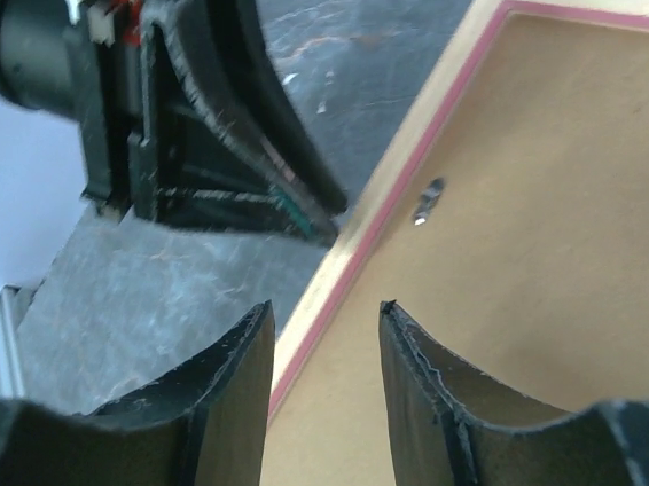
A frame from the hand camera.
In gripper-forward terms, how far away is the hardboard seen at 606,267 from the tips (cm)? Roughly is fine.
3 centimeters.
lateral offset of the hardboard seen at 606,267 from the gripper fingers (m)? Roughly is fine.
Around 0.10 meters right.
